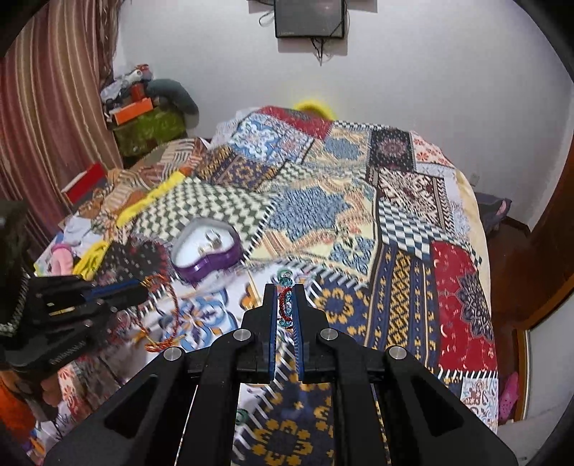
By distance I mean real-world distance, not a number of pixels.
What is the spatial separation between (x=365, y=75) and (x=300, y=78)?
15.73 inches

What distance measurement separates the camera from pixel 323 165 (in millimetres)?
554

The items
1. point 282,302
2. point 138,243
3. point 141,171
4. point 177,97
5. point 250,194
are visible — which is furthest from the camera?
point 177,97

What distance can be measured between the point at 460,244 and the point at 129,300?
1.484 feet

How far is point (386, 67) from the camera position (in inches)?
34.55

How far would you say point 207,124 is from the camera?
5.055 feet

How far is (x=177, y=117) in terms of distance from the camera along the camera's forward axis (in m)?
1.425

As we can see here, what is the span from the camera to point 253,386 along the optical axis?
15.2cm

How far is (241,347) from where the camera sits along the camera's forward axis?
0.072 meters

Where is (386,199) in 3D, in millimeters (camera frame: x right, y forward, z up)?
(206, 391, 72)

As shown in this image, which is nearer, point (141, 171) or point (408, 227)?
point (408, 227)

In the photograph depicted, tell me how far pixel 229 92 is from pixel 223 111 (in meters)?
0.163

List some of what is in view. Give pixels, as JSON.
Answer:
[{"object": "bead bracelet", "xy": [285, 305]}]

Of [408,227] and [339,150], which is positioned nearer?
[408,227]

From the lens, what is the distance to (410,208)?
0.391 m

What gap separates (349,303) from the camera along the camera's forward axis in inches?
8.52

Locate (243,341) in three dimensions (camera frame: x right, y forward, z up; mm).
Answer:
(-13, 75, -38)

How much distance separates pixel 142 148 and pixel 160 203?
1.317 m
